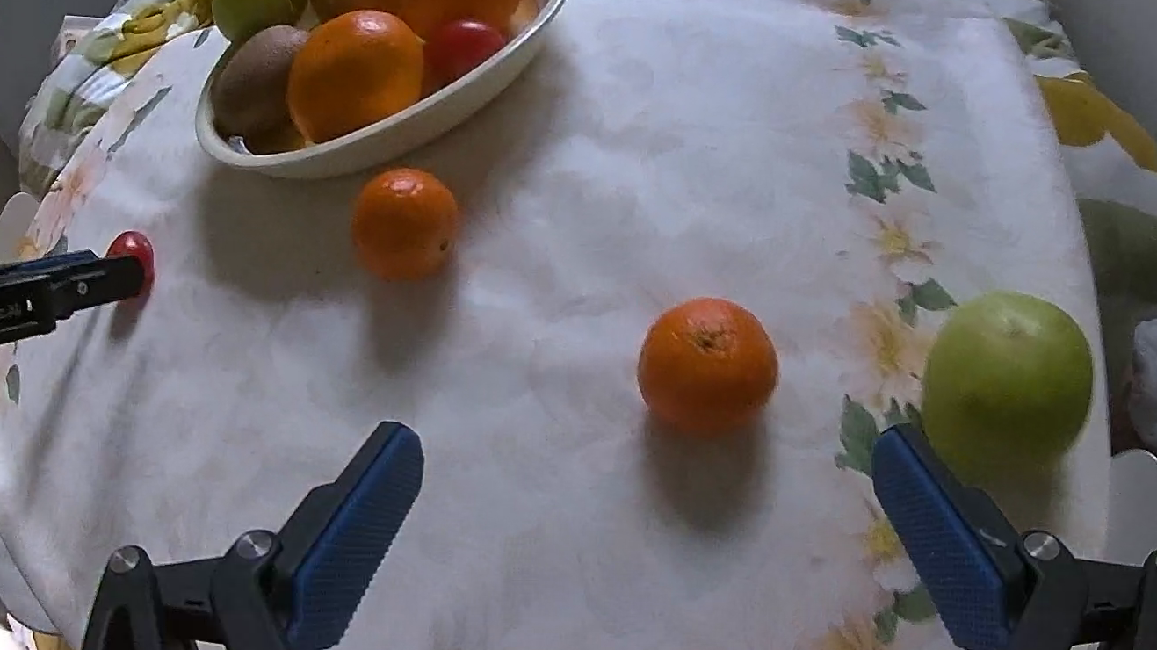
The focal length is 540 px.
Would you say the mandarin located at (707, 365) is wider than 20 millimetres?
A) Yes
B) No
A
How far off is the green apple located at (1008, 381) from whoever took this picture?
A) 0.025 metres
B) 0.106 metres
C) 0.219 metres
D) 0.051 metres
B
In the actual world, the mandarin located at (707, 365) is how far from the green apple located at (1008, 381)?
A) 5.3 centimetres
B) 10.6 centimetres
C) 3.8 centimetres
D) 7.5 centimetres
D
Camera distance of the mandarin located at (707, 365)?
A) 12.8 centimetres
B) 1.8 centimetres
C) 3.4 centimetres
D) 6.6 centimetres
A
